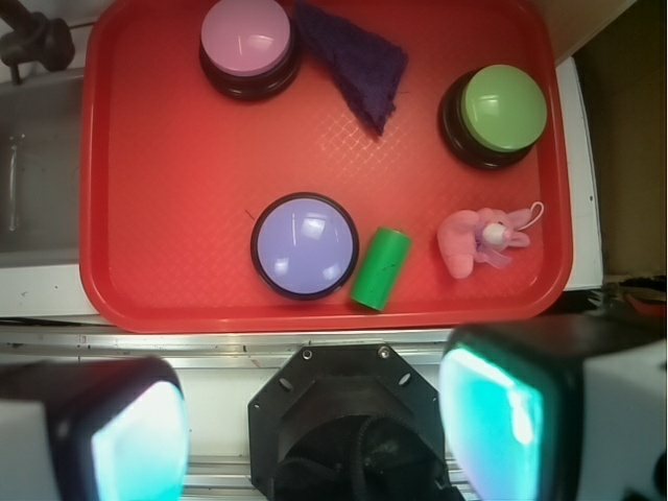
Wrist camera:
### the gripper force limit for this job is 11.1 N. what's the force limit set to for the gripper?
11.1 N

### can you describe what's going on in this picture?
a red tray holds three round dome-topped buttons in pink, green and lavender, plus a dark purple cloth, a green cylinder and a small pink stuffed animal. the gripper's dark fingers show at the bottom, and there's part of a grey sink on the left.

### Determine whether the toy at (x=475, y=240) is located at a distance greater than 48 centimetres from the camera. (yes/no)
No

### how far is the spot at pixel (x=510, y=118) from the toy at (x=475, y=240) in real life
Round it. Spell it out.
Ten centimetres

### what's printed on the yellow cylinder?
the cylinder is actually green, and i don't see any print on it.

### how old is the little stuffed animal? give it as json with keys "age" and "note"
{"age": null, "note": "can't tell its age from a photo"}

